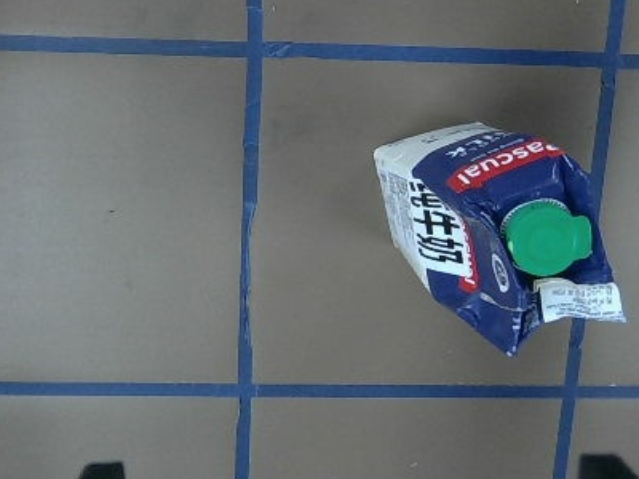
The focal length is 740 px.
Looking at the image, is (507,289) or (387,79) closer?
(507,289)

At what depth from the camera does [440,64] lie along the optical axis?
0.486m

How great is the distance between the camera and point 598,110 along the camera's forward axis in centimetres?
50.4

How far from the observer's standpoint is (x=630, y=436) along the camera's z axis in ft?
1.871

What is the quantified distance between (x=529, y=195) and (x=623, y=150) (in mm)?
223

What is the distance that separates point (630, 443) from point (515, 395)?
100 mm

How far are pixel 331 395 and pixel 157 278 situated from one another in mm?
151

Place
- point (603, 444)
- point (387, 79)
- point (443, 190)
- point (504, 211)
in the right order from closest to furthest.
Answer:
point (504, 211) < point (443, 190) < point (387, 79) < point (603, 444)

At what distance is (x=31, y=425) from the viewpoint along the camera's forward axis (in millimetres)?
528

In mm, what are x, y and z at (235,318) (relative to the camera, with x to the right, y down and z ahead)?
(-59, 55, 520)

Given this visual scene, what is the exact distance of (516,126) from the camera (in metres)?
0.502

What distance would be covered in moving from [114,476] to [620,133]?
455 millimetres

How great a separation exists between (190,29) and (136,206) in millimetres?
122

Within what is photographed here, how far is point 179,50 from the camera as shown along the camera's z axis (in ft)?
1.541

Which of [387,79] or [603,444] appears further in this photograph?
[603,444]

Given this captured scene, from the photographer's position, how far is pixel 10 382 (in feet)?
1.700

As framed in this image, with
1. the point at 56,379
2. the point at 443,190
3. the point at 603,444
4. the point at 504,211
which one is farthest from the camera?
the point at 603,444

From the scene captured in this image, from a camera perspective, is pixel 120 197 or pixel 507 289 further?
pixel 120 197

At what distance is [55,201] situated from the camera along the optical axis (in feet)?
1.601

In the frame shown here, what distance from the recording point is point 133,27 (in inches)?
18.26

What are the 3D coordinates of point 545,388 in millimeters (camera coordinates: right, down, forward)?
(165, 109, 554)

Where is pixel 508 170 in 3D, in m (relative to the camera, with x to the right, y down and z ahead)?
(0.084, -0.031, 0.333)

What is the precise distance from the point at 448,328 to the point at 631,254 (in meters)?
0.139
